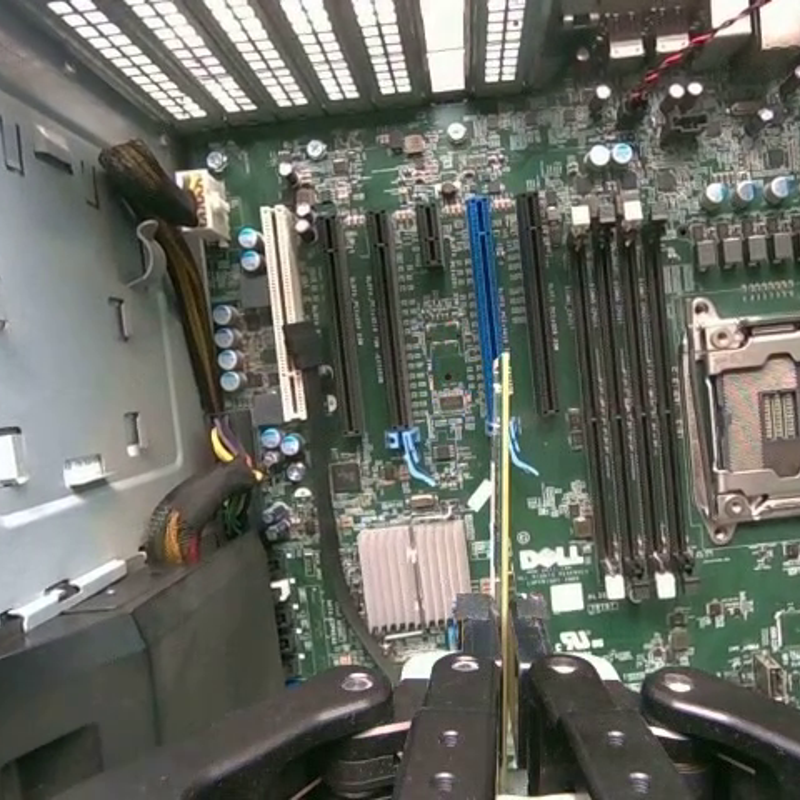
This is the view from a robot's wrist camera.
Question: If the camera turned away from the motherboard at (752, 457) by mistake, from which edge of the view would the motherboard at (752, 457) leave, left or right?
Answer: Right.

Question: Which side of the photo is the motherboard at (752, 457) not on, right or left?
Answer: Left.

